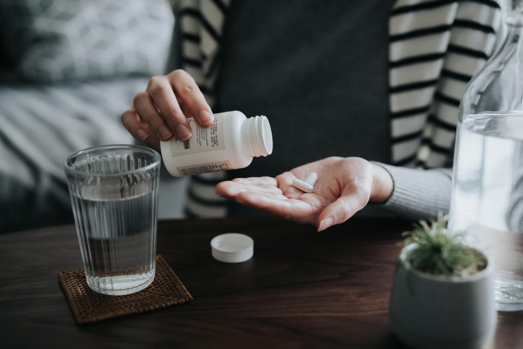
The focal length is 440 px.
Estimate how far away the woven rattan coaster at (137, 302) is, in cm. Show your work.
Edges: (65, 298), (177, 275)
True size ≈ 13.2 cm
Size in the image = √((177 - 65)² + (298 - 275)²) = 114 px
Depth = focal length × true size / size in the image = 440 × 13.2 / 114 = 50.9 cm
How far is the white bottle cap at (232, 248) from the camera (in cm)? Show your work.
Edges: (210, 248), (254, 248)
True size ≈ 6.2 cm
Size in the image = 254 - 210 = 44 px
Depth = focal length × true size / size in the image = 440 × 6.2 / 44 = 62.0 cm
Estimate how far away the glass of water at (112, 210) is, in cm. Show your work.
Edges: (112, 144), (112, 295)
True size ≈ 17.0 cm
Size in the image = 295 - 144 = 151 px
Depth = focal length × true size / size in the image = 440 × 17.0 / 151 = 49.5 cm
